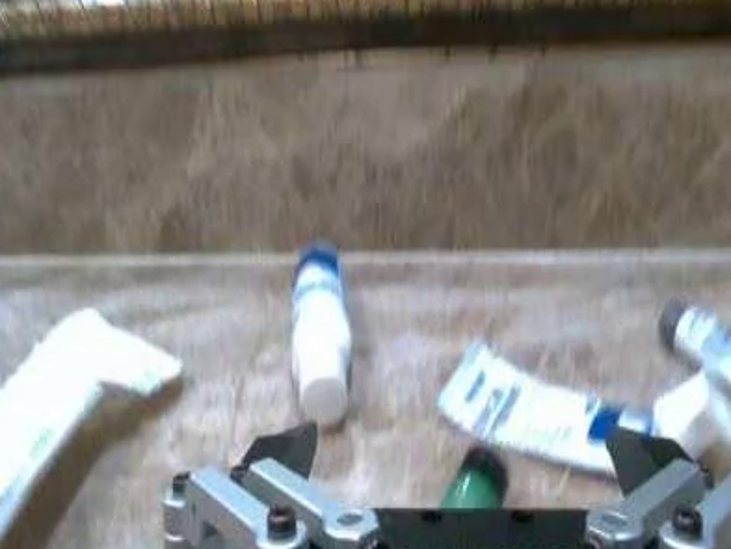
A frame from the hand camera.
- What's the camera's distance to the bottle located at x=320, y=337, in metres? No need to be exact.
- 0.37 meters
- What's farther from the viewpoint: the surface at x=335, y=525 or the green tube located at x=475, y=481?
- the green tube located at x=475, y=481
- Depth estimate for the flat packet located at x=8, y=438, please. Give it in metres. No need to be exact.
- 0.30 meters
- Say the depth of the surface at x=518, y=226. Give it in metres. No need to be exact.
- 0.49 meters
